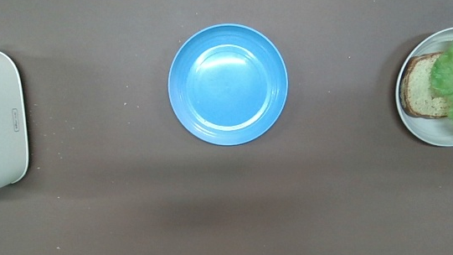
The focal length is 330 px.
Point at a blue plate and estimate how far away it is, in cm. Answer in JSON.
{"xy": [229, 72], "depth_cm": 55.3}
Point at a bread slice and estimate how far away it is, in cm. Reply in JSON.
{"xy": [418, 100], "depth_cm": 54.8}
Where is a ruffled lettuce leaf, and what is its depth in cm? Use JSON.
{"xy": [451, 70], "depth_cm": 52.2}
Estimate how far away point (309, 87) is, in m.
0.57
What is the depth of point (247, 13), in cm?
54.4
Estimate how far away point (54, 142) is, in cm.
58.1
